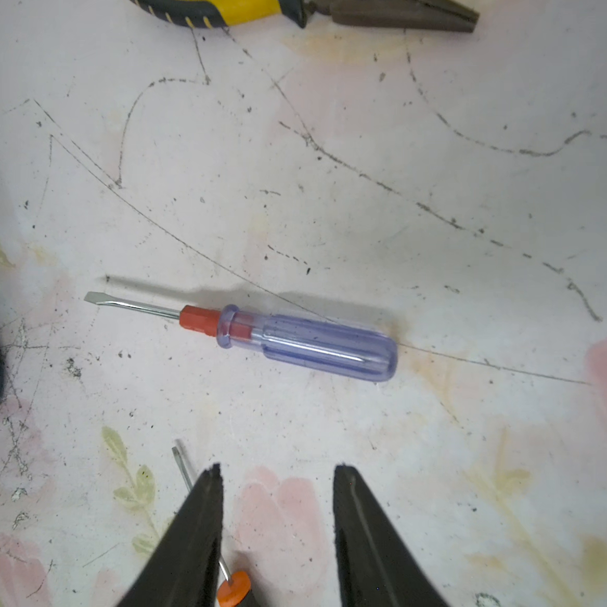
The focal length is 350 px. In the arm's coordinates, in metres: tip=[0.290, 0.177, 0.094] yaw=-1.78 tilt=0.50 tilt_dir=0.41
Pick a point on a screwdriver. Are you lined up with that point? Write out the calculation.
Screwdriver: pixel (343, 350)
Spot straight below the gripper: (327, 388)
Error right in the picture ≈ 0.010 m
Error up in the picture ≈ 0.022 m
Picture right, in the arm's axes = (cos(yaw), sin(yaw)) = (cos(-1.78), sin(-1.78)) = (-0.208, -0.978)
Picture up, in the arm's axes = (-sin(yaw), cos(yaw)) = (0.978, -0.208)
Move = error right × picture right + error up × picture up = 0.010 × (-0.208, -0.978) + 0.022 × (0.978, -0.208) = (0.019, -0.014) m
New position = tip + move = (0.290, 0.177) + (0.019, -0.014) = (0.309, 0.163) m
Distance to move = √(0.019² + (-0.014)²) = 0.024 m
Lined up (within 0.02 m)? 0.024 ≥ 0.02, so no
